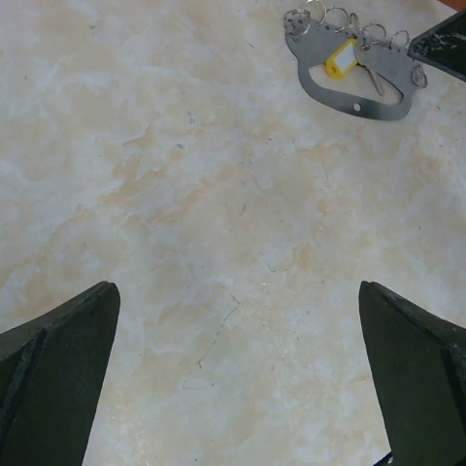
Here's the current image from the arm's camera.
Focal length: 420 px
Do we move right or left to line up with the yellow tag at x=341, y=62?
Right.
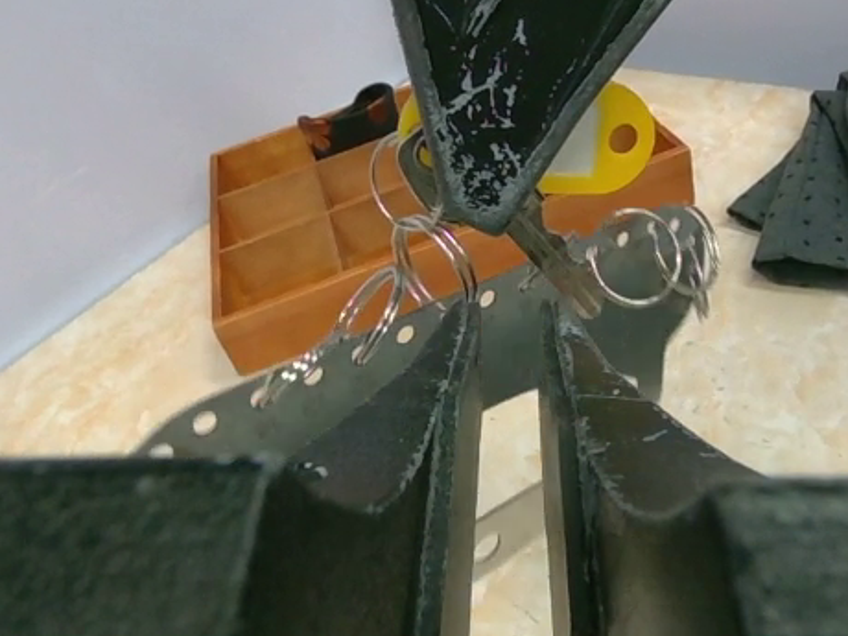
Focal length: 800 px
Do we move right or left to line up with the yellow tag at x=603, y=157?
Right.
